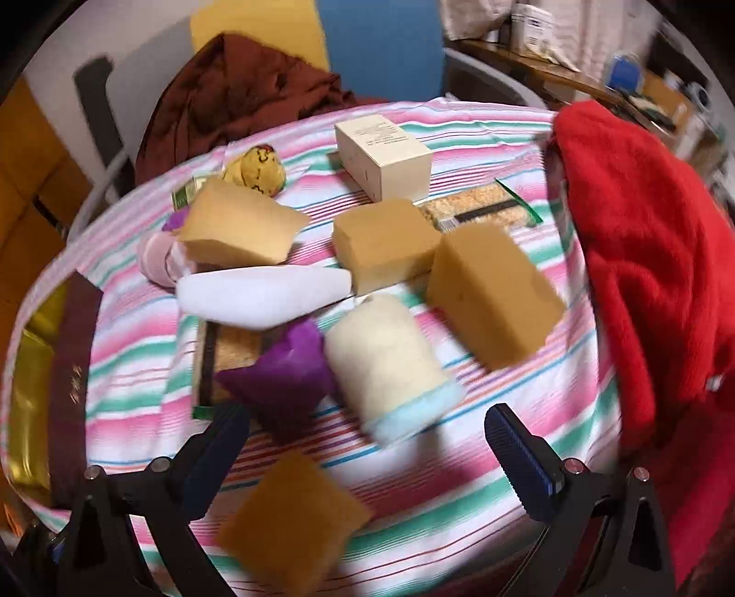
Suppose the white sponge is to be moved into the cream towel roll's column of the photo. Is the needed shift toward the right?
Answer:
yes
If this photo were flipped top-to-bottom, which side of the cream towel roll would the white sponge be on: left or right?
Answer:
left
